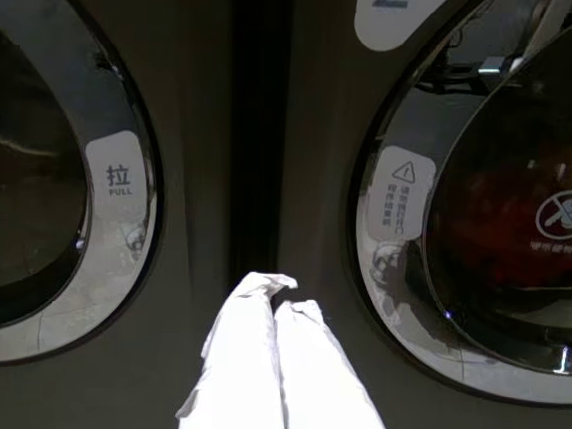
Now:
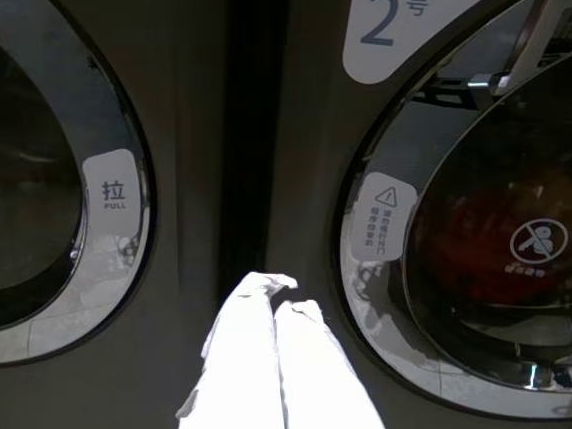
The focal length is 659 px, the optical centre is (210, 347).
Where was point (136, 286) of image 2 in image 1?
[143, 279]
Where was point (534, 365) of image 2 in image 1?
[565, 348]
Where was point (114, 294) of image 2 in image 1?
[122, 288]
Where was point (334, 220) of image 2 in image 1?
[349, 201]
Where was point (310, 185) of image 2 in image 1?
[323, 163]
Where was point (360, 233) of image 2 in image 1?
[377, 212]
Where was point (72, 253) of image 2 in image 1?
[78, 244]
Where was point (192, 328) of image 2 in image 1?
[200, 321]
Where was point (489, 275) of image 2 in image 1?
[513, 256]
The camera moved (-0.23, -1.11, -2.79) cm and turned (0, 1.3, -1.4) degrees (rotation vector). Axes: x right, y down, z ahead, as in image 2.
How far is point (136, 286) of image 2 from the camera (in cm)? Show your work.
Same point in image 1: (143, 279)
Lens distortion: small
With the camera's turn undone = (143, 279) rotated by (0, -1.3, 1.4) degrees = (130, 277)
Disparity in y = 277 - 286 = -9 px, too small to triangulate
Estimated depth ≈ 77.8 cm
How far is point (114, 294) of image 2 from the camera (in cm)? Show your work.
Same point in image 1: (122, 288)
Lens distortion: small
With the camera's turn undone = (122, 288) rotated by (0, -1.3, 1.4) degrees = (108, 285)
Disparity in y = 285 - 294 = -9 px, too small to triangulate
Estimated depth ≈ 78.2 cm
